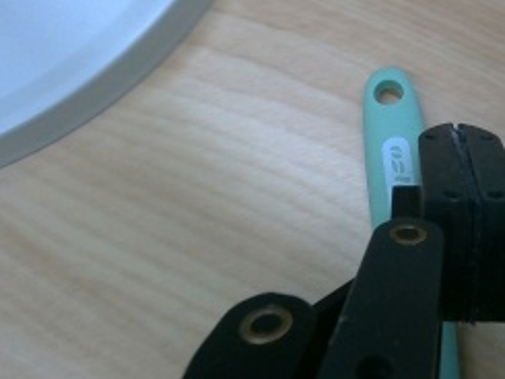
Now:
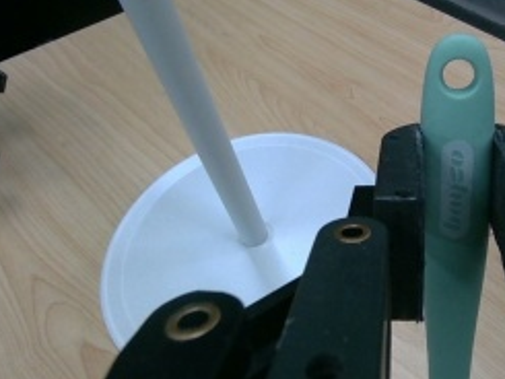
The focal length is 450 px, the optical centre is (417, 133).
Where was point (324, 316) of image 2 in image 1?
on the gripper
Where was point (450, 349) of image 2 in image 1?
moved
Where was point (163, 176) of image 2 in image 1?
out of view
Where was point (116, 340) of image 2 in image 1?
out of view
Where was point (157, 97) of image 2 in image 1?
out of view
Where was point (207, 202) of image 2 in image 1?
out of view
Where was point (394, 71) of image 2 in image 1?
out of view
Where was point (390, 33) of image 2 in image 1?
out of view
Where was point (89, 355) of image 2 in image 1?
out of view
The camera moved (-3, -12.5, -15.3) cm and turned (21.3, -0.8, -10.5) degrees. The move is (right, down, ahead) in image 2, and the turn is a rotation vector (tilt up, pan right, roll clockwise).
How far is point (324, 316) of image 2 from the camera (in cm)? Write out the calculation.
Match in image 1: it moves with the camera, so can't triangulate
Depth ≈ 5.3 cm
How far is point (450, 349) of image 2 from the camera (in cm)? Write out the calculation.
Match in image 1: it moved, so can't triangulate
Depth ≈ 13.8 cm
